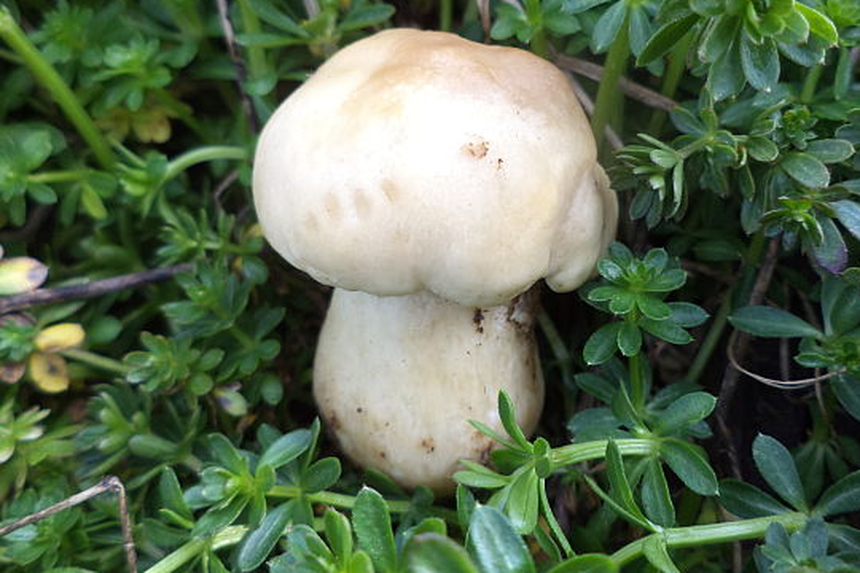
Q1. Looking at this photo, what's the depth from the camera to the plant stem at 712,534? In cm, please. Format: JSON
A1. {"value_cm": 18.2}

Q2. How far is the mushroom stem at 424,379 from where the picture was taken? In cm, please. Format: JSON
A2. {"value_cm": 21.2}

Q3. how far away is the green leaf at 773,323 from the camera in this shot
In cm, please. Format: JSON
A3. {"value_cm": 20.1}

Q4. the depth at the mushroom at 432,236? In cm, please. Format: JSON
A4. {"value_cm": 18.7}

